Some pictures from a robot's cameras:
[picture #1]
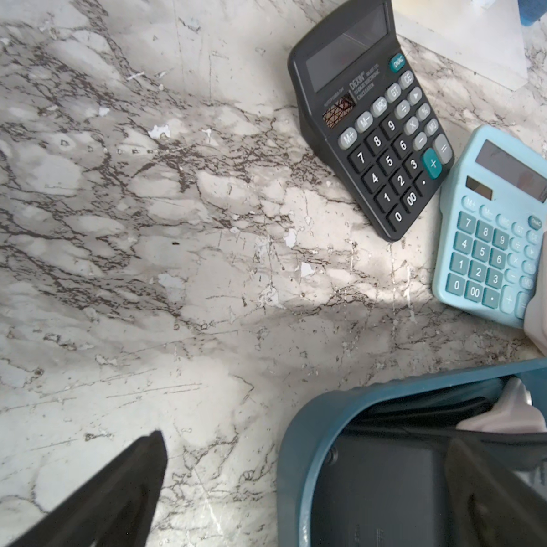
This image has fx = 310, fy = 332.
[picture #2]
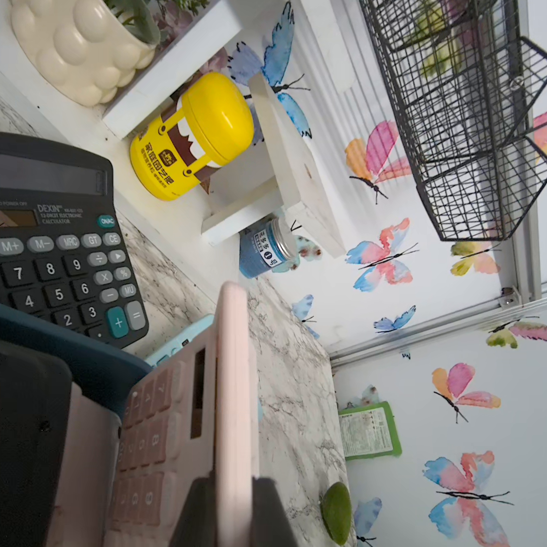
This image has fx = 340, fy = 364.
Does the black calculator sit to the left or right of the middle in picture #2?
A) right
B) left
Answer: B) left
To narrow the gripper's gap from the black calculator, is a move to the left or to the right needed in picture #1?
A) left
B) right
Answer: B) right
